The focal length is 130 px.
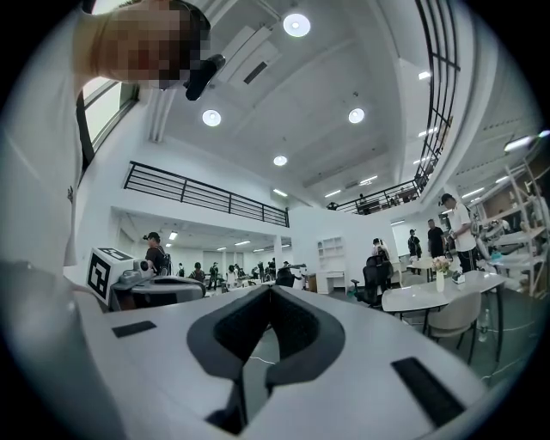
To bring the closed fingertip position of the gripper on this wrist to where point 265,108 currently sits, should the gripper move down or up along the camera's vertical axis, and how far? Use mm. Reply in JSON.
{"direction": "up", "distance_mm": 3967}

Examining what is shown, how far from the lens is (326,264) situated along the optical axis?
14.396 feet

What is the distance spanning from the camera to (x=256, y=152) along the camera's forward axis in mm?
5534

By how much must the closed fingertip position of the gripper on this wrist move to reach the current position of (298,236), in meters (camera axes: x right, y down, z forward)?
(1.130, 0.534, 5.347)

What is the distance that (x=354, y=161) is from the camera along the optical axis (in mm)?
6001

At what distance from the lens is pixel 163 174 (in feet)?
9.43

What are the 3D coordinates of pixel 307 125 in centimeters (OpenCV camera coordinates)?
(137.2, -381.7, 432.0)

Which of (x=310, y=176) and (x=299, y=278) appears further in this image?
(x=310, y=176)

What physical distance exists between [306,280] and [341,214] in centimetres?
276.1

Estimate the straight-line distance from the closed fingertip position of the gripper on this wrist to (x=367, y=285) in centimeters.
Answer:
247.4

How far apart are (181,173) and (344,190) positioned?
9.15 meters

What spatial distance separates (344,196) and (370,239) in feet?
19.99

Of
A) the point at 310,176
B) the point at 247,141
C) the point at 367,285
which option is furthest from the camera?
the point at 310,176

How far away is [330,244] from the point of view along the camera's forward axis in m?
4.45

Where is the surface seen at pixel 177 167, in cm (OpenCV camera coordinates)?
(-291.5, -172.3, 330.4)

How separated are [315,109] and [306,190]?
5.20 m

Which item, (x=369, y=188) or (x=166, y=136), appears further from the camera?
(x=369, y=188)

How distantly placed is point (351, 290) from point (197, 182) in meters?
5.75

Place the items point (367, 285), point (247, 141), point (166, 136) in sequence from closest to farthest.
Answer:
point (367, 285) < point (166, 136) < point (247, 141)

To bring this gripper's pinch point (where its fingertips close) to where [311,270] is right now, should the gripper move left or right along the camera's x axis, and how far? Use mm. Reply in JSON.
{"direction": "right", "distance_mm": 1513}

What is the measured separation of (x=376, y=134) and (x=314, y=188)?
16.340ft

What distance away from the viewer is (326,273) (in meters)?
4.01

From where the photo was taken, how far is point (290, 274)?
2079mm

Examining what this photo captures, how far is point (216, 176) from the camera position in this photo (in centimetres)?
427.1

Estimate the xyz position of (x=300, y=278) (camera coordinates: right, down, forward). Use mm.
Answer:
(924, 1839, 4039)
